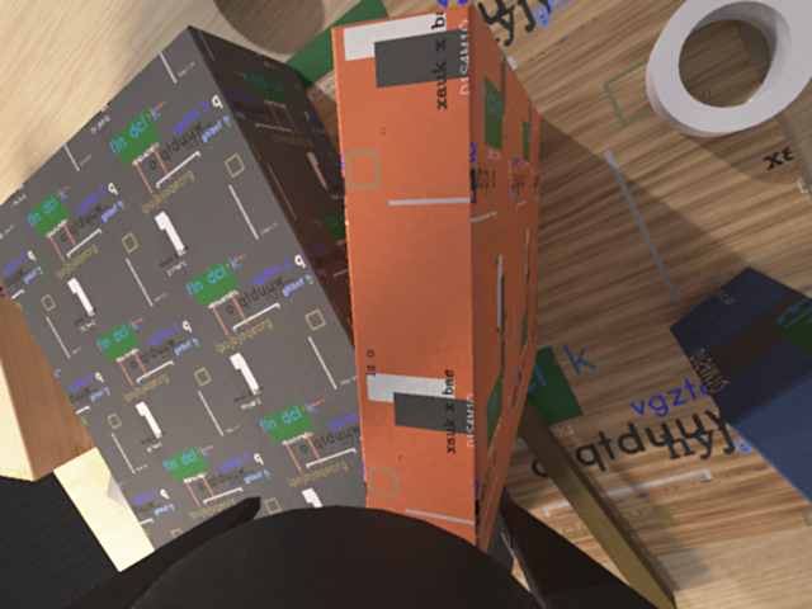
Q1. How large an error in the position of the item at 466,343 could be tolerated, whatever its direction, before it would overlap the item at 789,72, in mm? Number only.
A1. 40

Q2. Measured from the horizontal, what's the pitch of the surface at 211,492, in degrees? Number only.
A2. 0

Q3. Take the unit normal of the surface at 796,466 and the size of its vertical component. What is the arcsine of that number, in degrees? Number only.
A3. 90

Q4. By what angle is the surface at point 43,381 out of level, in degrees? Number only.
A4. 90

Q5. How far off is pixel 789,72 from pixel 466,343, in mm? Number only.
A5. 155

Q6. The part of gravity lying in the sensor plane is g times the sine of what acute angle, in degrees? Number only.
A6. 24

